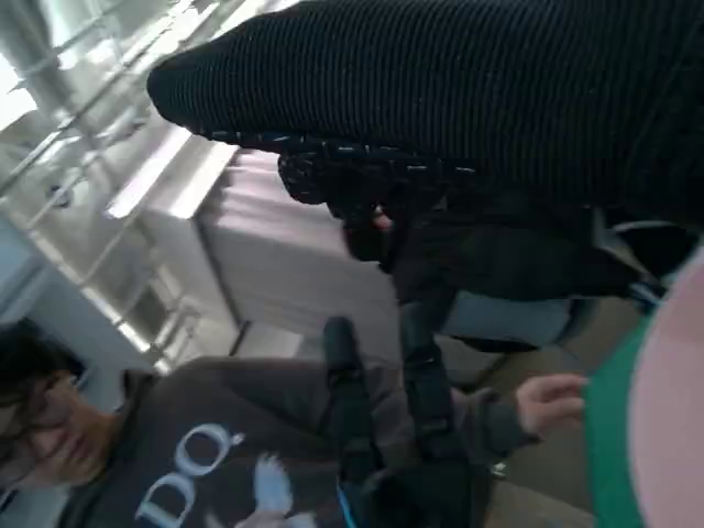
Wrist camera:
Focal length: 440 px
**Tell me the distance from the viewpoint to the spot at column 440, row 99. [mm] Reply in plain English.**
Maybe 78 millimetres.

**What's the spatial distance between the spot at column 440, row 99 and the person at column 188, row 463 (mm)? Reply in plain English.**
Roughly 576 millimetres in a straight line.

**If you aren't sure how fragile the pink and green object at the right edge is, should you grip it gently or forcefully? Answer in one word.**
Gently

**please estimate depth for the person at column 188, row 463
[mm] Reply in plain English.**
Maybe 537 millimetres.

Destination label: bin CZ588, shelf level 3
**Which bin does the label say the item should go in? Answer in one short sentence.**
The item should go in bin CZ588.

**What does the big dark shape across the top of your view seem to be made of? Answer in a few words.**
Ribbed, fabric-like material

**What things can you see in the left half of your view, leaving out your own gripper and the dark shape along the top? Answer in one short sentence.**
There is a person with glasses and a dark sweatshirt with white lettering, some metal rails and a pale ridged surface.

